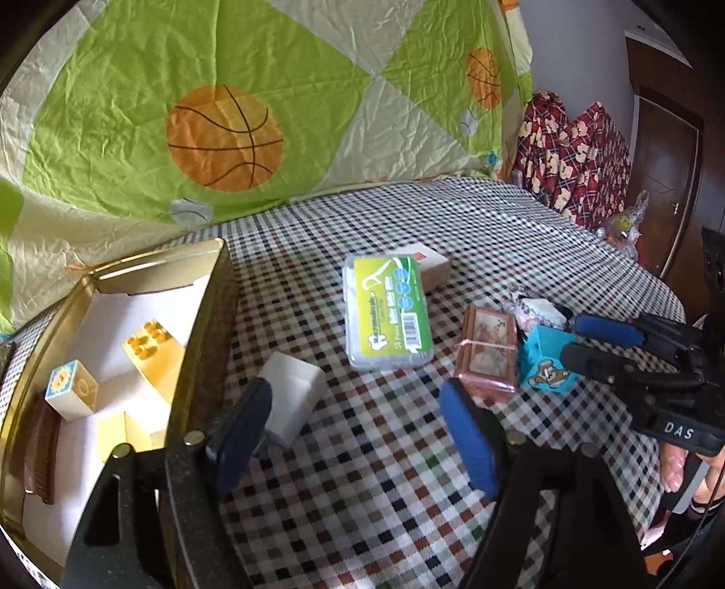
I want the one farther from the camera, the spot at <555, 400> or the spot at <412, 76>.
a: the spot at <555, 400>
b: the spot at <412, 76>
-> b
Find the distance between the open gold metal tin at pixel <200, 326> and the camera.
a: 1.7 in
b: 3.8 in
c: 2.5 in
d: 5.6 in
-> d
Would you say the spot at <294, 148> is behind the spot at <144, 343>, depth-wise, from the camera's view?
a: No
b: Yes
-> b
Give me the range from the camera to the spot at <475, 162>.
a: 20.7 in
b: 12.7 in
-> a
